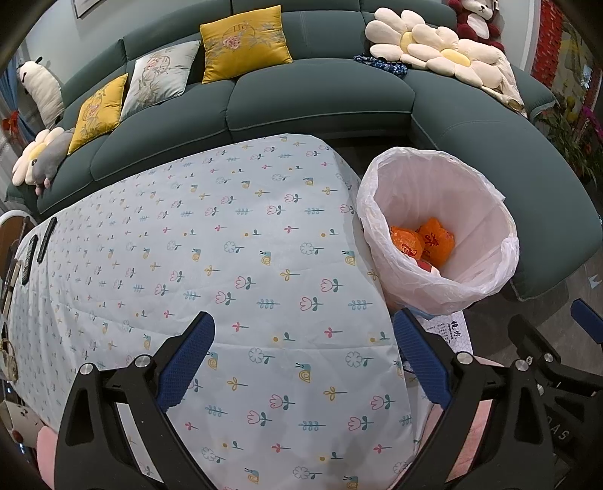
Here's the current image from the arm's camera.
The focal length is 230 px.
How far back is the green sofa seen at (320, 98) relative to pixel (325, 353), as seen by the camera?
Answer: approximately 0.466 meters
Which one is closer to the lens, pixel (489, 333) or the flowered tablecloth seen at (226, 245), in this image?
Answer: the flowered tablecloth seen at (226, 245)
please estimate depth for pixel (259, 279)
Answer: approximately 0.262 meters
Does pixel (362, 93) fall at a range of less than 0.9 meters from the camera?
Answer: yes
